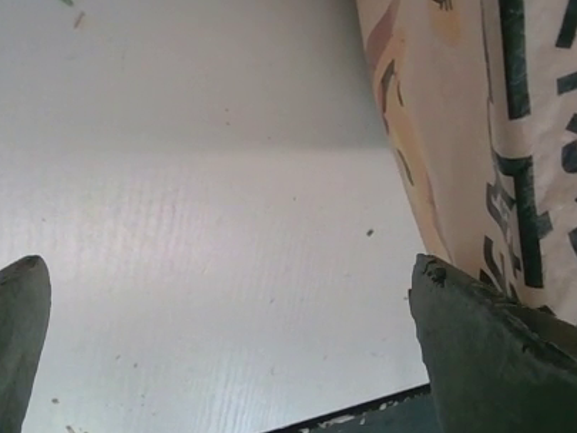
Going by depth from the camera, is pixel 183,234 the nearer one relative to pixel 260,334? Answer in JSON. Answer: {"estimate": true}
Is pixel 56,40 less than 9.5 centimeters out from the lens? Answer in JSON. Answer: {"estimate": false}
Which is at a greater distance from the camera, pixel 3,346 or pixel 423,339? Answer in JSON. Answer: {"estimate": "pixel 423,339"}
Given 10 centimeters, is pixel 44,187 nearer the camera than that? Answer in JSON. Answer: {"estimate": false}
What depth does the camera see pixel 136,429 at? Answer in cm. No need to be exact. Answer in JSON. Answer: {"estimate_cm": 28}
